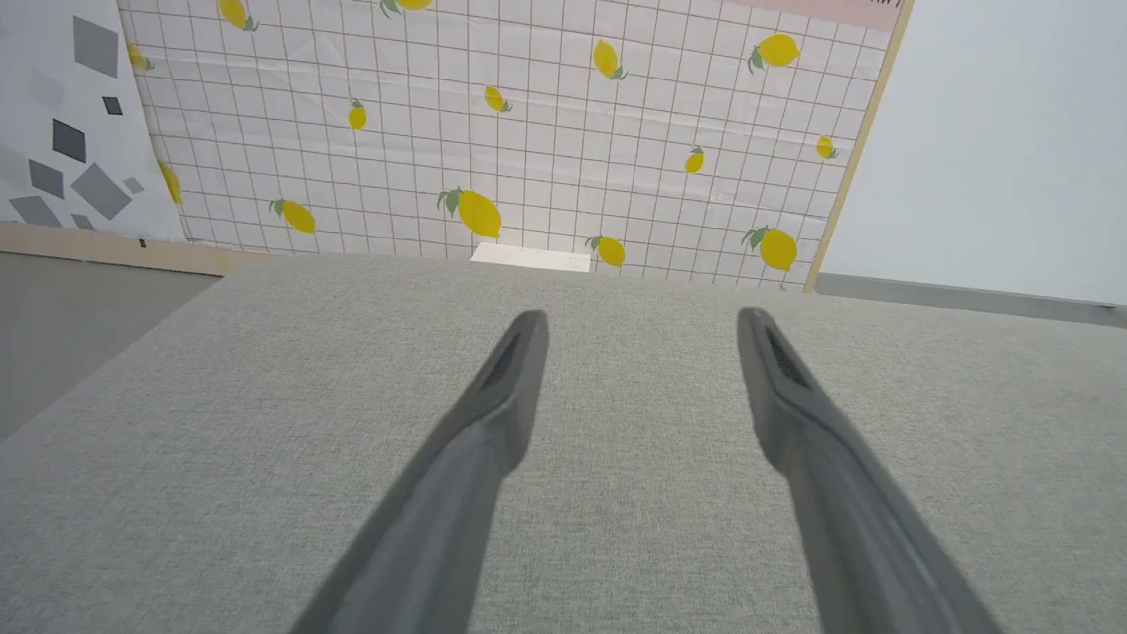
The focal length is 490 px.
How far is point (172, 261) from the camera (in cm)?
89.2
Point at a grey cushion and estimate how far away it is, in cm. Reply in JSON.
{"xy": [189, 483], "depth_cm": 21.2}
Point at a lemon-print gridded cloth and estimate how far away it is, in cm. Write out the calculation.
Location: (369, 80)
Opposite edges: (140, 88), (854, 139)
Span in pixels = √((854 - 140)² + (139 - 88)²) = 716 px
Real span ≈ 115.2 cm
Distance from the camera = focal length · real span / span in pixels = 490 · 115.2 / 716 = 78.8 cm
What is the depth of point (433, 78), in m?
0.749
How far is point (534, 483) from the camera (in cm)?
22.8
